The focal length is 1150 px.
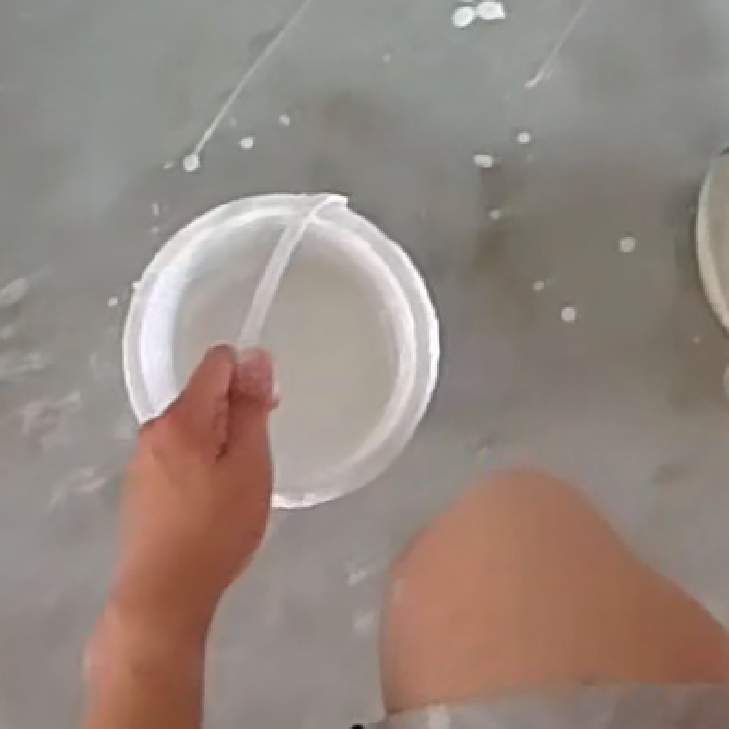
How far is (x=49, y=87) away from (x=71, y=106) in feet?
0.072

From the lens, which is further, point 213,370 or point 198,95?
point 198,95

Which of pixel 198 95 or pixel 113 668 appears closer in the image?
pixel 113 668

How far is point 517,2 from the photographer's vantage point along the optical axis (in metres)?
0.795

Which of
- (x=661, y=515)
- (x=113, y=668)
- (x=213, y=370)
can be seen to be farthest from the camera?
(x=661, y=515)

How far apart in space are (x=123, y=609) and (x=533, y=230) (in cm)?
41.1

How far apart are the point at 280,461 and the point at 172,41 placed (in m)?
0.312

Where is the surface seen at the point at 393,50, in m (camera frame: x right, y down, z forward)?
(0.019, -0.218, 0.801)

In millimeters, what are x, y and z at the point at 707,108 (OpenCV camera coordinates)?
(225, -169, 775)

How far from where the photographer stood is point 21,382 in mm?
808

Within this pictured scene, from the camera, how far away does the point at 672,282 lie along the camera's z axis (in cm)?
77.2

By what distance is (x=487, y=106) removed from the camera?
79.4cm

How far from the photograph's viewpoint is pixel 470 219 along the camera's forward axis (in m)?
0.791

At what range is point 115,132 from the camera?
816mm

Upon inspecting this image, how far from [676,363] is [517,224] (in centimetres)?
13.8

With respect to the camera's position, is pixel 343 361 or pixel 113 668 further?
pixel 343 361

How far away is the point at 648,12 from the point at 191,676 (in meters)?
0.535

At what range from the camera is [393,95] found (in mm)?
799

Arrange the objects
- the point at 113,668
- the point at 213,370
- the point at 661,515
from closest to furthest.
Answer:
the point at 113,668, the point at 213,370, the point at 661,515

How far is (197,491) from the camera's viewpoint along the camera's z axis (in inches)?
20.77

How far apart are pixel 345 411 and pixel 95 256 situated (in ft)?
0.692

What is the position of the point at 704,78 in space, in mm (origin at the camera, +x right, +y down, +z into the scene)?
(223, -189, 778)

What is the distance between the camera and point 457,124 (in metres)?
0.795
